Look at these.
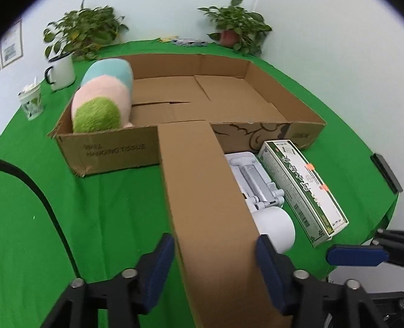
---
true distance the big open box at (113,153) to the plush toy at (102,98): 3 inches
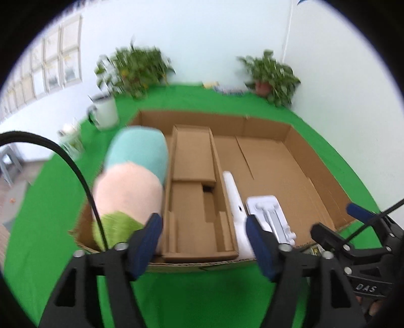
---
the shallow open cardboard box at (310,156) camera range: 13 inches
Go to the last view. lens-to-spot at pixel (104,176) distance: 6 inches
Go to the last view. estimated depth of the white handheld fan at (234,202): 9 inches
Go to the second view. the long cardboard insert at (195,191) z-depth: 9 inches
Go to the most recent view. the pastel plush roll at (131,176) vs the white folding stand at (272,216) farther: The white folding stand
